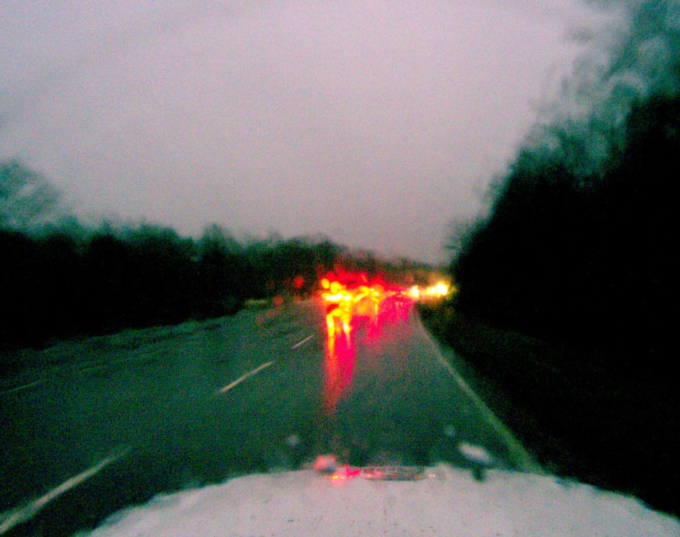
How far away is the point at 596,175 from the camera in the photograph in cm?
1360

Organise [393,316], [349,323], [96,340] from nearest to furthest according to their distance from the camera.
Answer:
1. [96,340]
2. [349,323]
3. [393,316]

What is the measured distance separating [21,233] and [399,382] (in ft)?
98.6

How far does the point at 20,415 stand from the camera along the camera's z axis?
255 inches

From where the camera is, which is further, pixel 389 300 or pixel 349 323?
pixel 389 300

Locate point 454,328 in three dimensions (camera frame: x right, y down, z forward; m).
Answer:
(4.53, 2.28, 17.79)

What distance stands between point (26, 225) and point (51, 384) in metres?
25.6

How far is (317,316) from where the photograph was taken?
75.8 metres

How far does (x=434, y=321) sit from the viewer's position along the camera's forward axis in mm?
23922

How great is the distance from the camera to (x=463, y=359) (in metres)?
11.0

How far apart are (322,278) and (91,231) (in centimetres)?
4321

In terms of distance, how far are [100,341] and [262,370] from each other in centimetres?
947

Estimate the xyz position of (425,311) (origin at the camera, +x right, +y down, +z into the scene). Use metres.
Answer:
(6.46, 3.06, 34.23)

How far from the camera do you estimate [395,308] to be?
154 feet

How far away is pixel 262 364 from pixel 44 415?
4209 millimetres

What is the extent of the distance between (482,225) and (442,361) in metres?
23.8

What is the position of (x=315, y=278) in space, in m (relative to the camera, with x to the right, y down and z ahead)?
(-3.32, 1.63, 75.80)

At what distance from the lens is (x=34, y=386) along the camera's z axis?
8540 mm

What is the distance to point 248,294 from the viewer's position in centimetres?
3629

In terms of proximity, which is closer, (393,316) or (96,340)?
(96,340)

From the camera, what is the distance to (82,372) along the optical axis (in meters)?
9.73

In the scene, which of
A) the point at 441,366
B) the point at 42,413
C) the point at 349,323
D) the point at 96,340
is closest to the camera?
the point at 42,413

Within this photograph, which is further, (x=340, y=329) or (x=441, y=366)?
(x=340, y=329)
